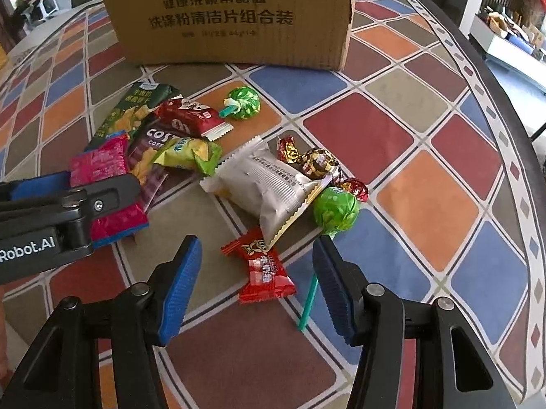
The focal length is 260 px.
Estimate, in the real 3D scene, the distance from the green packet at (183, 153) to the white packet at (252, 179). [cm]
4.8
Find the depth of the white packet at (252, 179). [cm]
13.1
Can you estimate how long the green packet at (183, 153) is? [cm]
3.8
